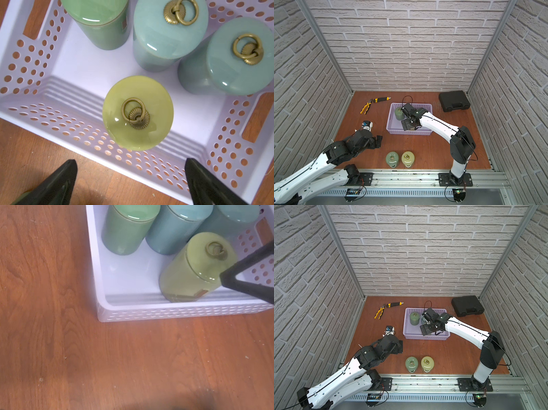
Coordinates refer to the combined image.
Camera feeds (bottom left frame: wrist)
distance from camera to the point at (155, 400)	11.1 inches
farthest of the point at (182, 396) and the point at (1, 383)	the point at (182, 396)
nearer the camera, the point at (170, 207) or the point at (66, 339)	the point at (66, 339)
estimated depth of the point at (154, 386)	11.4 inches
